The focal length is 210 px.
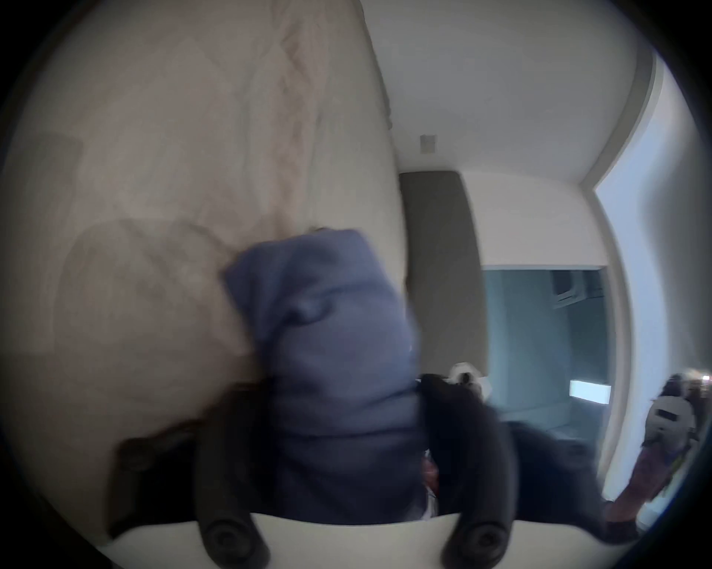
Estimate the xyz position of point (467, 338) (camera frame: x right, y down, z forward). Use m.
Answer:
(0.626, 0.297, 1.061)

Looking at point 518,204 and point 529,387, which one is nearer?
point 518,204

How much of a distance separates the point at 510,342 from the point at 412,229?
4.94 metres

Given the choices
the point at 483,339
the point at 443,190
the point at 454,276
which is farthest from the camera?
the point at 443,190

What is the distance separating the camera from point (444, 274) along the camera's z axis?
46.71 inches

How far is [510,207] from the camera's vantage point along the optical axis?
1233 mm

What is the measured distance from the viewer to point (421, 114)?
1.00m

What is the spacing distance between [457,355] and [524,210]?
3.961 feet

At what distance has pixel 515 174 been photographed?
4.222 feet

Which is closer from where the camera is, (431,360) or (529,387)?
(431,360)

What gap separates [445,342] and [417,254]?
1.827 feet

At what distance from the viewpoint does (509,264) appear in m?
1.15

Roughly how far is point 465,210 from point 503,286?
4639mm

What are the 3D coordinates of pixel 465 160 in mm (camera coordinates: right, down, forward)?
(847, -968, 1309)

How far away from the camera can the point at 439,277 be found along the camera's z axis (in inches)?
46.75

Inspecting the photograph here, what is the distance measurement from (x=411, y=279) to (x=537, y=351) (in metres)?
5.42

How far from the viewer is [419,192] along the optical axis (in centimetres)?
137.6

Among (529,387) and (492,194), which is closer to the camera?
(492,194)

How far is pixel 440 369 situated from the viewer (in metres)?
1.06

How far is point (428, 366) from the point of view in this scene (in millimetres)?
1080

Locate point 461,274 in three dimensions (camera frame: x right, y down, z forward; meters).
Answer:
(0.627, -0.067, 1.157)

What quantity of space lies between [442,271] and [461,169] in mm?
942

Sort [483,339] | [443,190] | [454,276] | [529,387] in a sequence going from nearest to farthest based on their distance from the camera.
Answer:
[483,339], [454,276], [443,190], [529,387]
